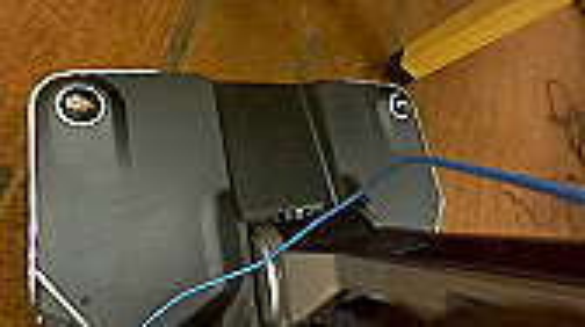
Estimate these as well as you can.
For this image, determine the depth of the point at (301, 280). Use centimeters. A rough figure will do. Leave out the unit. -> 32
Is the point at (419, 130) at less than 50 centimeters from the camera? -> no
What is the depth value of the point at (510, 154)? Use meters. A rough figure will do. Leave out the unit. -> 1.33
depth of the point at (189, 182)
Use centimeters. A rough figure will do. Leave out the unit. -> 42
